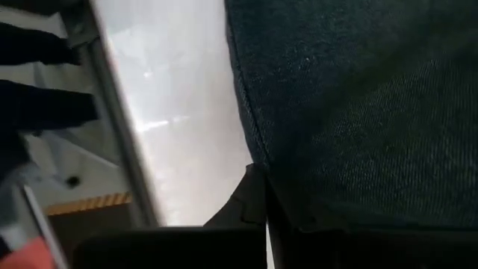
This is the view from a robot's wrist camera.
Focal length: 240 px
To reach the garment at (x=355, y=69), the hand has to go right.
In the pointing direction, the distance still to close between the jaws and the garment at (x=355, y=69) is 12 millimetres.
In this camera frame, the fingers aim at the garment at (x=355, y=69) once they move up.
